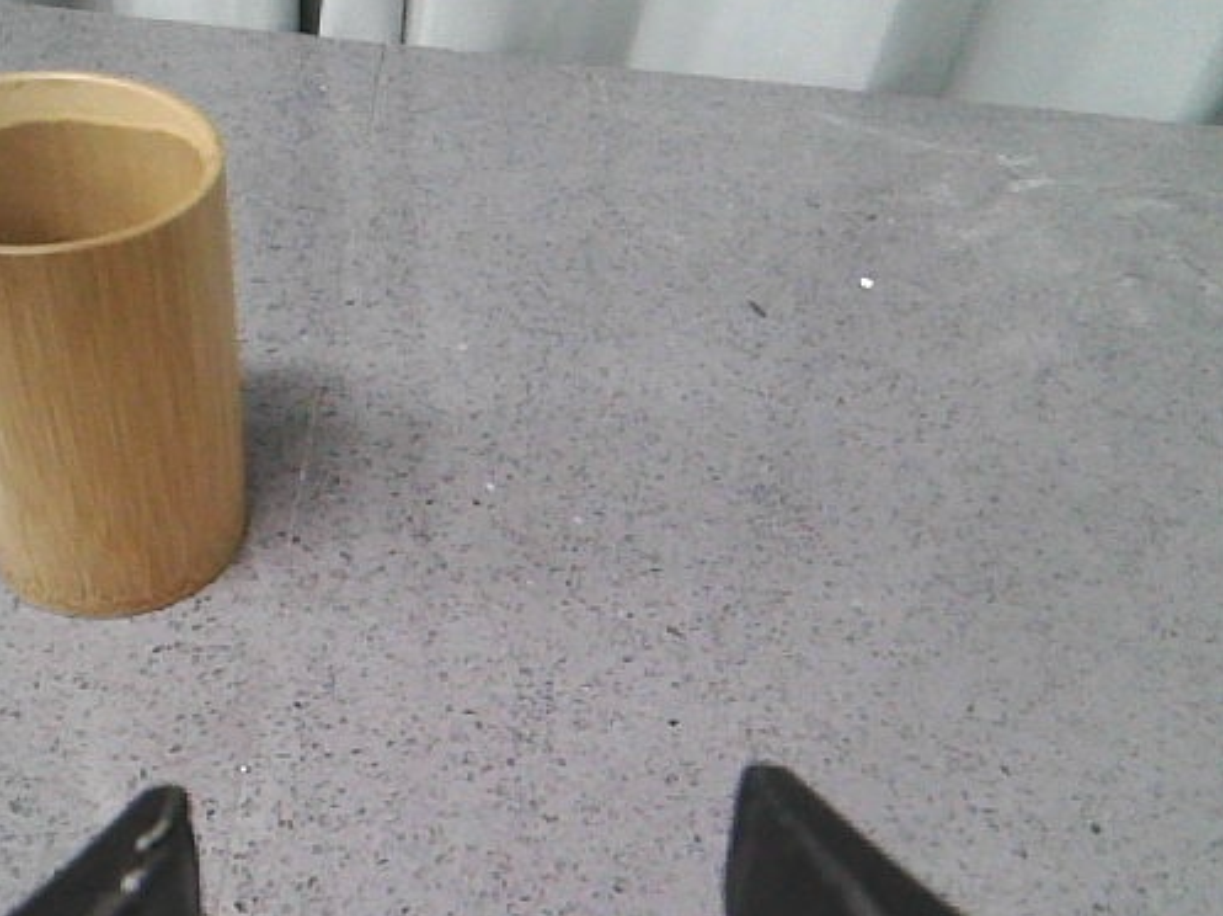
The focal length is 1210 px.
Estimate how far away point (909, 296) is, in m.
0.50
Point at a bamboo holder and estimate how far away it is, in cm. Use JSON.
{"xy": [50, 205], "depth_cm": 32.8}
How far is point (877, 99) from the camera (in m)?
0.61
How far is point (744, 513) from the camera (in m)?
0.41
